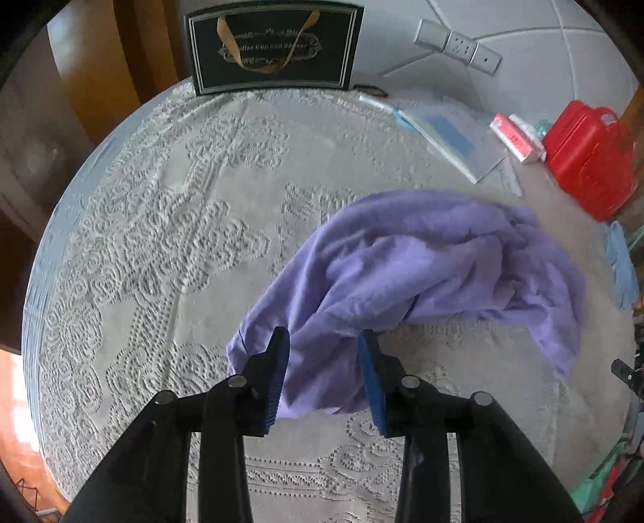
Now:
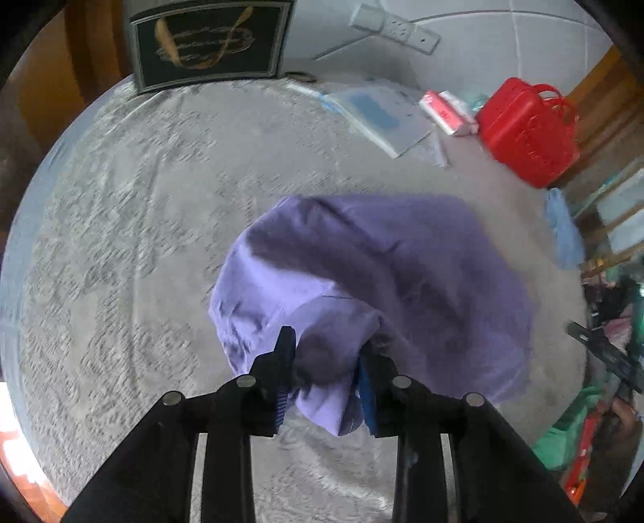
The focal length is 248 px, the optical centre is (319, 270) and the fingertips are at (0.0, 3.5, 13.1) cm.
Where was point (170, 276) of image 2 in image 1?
[224, 295]
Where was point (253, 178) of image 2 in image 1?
[325, 194]
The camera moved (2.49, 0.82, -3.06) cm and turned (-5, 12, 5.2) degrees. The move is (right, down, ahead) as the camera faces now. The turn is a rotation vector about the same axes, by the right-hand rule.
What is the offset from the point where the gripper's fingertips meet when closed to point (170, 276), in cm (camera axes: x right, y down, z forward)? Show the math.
Same point in image 1: (224, 295)
Lens distortion: too large to triangulate
Estimated depth ≈ 21.1 cm
Right of the camera ≈ -14.5 cm
Down from the camera ≈ 0.6 cm
Offset = (right, down, depth) - fingertips = (-14.5, 0.6, 21.1) - (0.0, 3.5, 13.1) = (-14.5, -2.9, 8.0) cm
Between the fingers? no
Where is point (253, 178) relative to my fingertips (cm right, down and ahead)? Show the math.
Same point in image 1: (325, 194)
Lens distortion: too large to triangulate
Estimated depth ≈ 27.0 cm
Right of the camera ≈ -7.8 cm
Down from the camera ≈ -10.7 cm
Offset = (right, down, depth) - fingertips = (-7.8, -10.7, 27.0) - (0.0, 3.5, 13.1) = (-7.8, -14.2, 13.9) cm
Between the fingers? no
